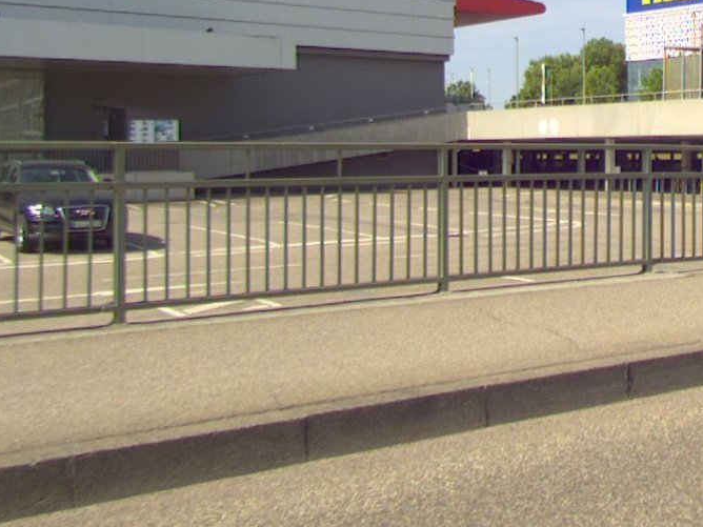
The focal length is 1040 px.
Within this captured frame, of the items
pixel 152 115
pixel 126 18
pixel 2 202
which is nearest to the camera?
pixel 2 202

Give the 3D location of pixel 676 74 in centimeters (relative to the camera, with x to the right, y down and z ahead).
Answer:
(1199, -672, 3730)

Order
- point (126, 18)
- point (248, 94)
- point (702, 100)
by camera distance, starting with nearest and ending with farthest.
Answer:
point (702, 100)
point (126, 18)
point (248, 94)

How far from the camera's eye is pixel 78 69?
42.2 m

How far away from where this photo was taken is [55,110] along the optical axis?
41.9m

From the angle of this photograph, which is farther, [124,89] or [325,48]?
[325,48]

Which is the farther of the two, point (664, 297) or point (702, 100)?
point (702, 100)

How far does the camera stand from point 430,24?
48.6 metres

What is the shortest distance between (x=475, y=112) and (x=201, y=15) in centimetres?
1250

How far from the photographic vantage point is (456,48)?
162ft

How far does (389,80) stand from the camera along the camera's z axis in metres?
48.6

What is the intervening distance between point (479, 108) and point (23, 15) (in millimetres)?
20696

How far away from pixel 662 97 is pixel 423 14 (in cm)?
1446

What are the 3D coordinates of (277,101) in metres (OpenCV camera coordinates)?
(-3.04, -6.67, 46.01)

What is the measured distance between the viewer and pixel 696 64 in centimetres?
3635

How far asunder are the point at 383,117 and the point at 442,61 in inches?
164

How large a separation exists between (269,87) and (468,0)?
10760 millimetres

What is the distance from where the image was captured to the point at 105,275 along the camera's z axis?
17.0 m

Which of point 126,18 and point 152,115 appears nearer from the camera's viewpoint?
point 152,115

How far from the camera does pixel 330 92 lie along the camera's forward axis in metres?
47.2

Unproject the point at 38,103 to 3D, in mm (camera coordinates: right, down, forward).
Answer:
(-11106, -5780, 41572)

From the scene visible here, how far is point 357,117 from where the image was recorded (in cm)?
4793

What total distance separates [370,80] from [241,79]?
6.07 m
